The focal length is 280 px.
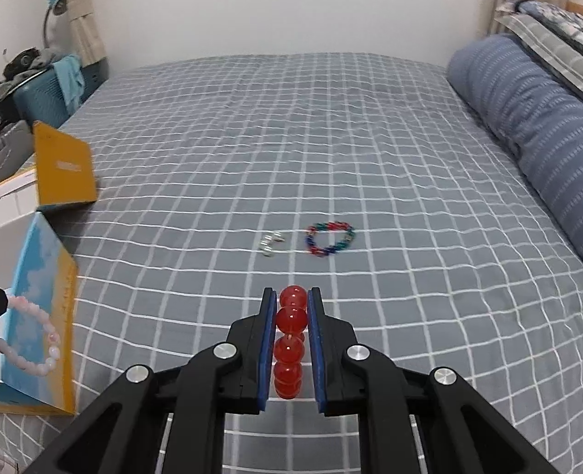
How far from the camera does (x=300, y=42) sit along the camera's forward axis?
0.919 m

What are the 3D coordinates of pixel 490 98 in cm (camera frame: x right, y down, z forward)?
(54.2, -37.2, 56.2)

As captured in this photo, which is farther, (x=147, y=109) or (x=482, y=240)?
(x=147, y=109)

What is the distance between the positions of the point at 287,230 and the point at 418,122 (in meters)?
0.513

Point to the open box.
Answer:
[39,296]

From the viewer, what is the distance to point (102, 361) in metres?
0.251

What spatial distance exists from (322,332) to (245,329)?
25mm

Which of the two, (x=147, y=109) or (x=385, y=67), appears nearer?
(x=147, y=109)

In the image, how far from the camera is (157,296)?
315 mm

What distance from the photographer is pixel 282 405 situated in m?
0.234

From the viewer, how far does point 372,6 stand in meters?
0.773

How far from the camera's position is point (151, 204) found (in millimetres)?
440

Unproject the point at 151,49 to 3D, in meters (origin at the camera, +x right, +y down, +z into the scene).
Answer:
(-0.619, -0.816, 0.934)

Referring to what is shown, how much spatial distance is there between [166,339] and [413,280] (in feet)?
0.979

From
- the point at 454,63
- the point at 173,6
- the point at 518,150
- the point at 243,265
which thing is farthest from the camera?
the point at 173,6

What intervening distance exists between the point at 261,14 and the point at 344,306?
108.6 centimetres

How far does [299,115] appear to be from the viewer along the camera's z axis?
66.9 centimetres

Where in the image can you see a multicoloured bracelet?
(329, 239)

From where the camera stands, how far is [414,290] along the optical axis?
314 mm

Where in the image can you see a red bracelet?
[290,342]
